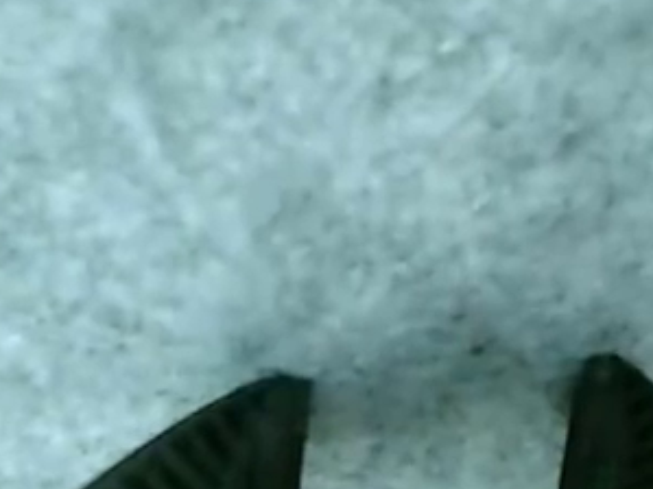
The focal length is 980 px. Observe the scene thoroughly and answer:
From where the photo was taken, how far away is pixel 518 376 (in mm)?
116

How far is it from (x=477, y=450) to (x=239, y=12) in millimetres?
70

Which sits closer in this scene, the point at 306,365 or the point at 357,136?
the point at 357,136

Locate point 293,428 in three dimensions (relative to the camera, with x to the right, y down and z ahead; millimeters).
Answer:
(-4, 20, 108)

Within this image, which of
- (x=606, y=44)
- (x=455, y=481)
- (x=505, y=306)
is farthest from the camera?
(x=455, y=481)

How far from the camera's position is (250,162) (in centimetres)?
9.1

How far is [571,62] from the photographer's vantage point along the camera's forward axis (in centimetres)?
8.7

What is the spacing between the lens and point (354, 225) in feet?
0.321

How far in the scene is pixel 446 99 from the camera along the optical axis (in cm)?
8.8

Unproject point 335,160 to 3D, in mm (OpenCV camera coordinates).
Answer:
(1, -8, 92)

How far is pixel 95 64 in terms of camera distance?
83 mm

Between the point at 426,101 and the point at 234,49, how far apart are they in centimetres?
1.8

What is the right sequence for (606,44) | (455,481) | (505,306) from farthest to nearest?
(455,481) → (505,306) → (606,44)

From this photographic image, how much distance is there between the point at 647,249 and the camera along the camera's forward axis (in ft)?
0.341

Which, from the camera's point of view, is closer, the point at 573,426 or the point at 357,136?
the point at 357,136

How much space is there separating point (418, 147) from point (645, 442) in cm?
4.1

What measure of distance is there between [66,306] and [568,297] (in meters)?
0.054

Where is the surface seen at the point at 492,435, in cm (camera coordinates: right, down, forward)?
(2.1, 2.4, 12.4)

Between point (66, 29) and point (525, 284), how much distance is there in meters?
0.054

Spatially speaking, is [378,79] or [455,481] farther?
[455,481]

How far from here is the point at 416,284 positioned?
104 millimetres

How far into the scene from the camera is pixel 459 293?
4.17 inches
